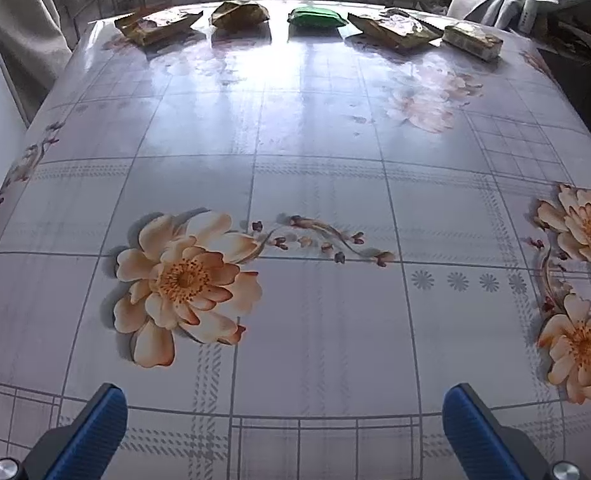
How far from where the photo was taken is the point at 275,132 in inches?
12.34

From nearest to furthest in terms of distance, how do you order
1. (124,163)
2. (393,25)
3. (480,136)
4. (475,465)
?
(475,465) < (124,163) < (480,136) < (393,25)

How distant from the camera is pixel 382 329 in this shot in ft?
0.694

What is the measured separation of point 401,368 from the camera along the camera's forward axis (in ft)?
0.649

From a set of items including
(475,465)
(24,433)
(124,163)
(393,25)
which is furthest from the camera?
(393,25)

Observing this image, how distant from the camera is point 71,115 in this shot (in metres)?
0.335

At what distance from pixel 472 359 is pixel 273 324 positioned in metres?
0.117

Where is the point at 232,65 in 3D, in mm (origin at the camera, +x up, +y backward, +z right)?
(189, -387, -66)

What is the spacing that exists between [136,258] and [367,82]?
0.921 ft

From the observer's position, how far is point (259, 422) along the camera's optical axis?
0.178 m

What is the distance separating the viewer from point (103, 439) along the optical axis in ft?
0.273

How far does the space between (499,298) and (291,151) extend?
18.6 cm

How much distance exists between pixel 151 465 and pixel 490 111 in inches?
16.70

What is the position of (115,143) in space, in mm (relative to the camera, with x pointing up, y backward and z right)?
(86, -304, -153)

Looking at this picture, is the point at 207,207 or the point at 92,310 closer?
the point at 92,310

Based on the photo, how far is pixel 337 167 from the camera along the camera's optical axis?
289 mm

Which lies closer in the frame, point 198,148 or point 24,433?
point 24,433

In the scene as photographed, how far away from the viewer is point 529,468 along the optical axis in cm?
6.3

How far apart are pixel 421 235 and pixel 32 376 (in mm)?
263

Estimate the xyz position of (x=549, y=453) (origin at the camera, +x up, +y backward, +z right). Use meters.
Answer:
(-0.118, -0.167, 0.151)

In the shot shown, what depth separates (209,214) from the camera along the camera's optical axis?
25.7 centimetres

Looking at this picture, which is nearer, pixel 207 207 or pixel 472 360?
pixel 472 360

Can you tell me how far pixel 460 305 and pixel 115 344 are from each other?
205 mm
